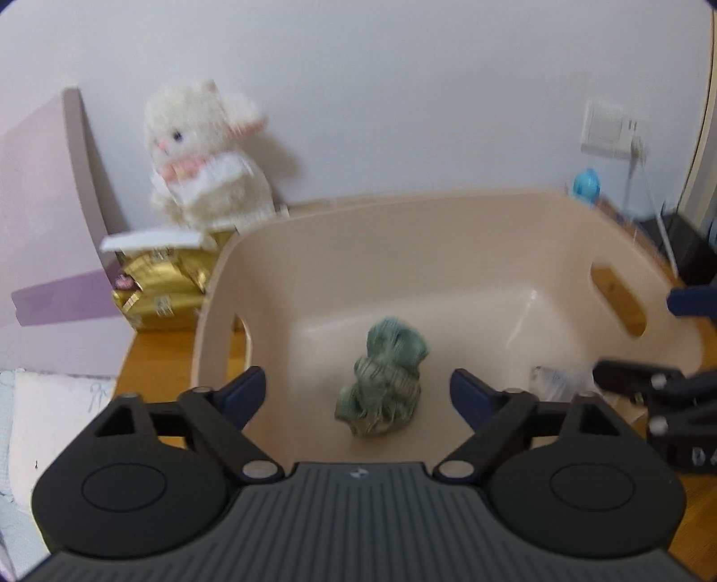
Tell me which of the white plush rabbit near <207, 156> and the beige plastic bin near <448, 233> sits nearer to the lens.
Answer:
The beige plastic bin, by the look of it.
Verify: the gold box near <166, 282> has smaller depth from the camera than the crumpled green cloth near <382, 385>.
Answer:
No.
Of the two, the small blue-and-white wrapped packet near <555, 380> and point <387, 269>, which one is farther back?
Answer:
I think point <387, 269>.
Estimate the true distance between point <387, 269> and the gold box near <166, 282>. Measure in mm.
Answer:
I'd say 222 mm.
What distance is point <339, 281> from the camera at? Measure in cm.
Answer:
That's 29 cm.
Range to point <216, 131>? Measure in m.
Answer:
0.32 m or so.
